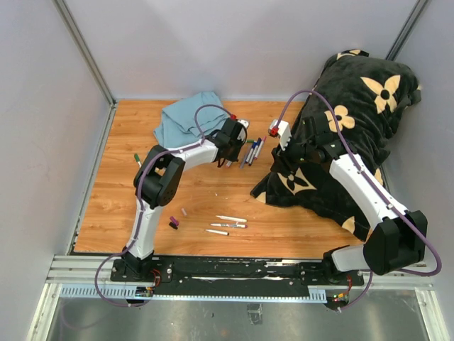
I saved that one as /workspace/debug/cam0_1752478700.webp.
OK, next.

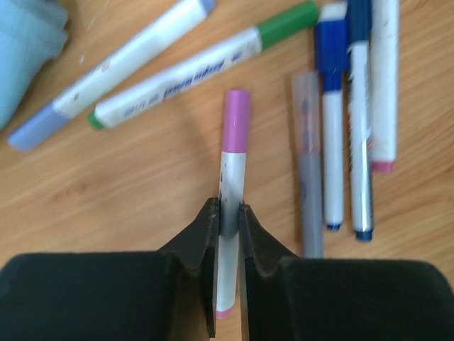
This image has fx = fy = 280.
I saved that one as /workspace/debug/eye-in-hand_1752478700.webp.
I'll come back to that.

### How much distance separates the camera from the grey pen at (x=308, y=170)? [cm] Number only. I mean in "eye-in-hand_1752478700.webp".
14.2

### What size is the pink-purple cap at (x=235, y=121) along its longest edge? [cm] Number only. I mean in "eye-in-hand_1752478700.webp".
3.0

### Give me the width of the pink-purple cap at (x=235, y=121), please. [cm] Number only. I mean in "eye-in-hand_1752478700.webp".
1.3

